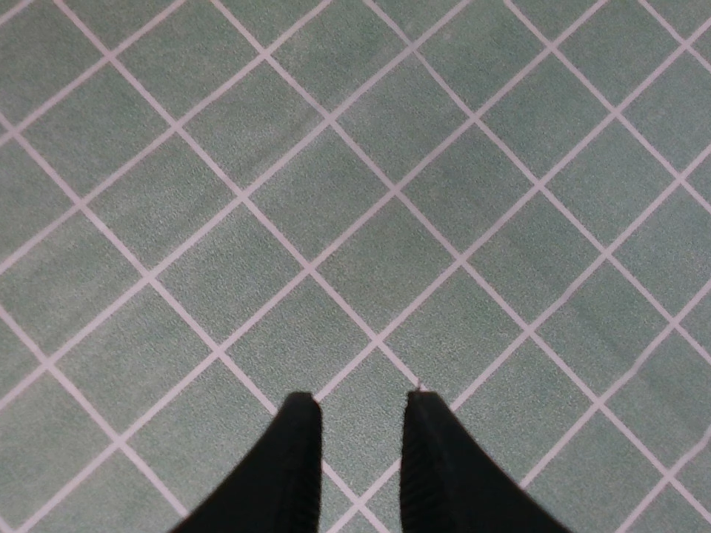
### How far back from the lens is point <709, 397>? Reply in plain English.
Looks like 10.7 inches.

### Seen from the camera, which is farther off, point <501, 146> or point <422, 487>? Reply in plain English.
It's point <501, 146>.

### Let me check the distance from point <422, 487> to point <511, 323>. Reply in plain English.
I'd say 7.2 inches.

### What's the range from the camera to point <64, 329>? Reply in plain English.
Maybe 9.8 inches.

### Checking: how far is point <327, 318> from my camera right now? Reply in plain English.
The depth is 10.3 inches.

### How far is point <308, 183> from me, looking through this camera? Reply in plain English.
Estimated at 10.6 inches.

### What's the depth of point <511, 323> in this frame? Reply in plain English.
It's 10.6 inches away.

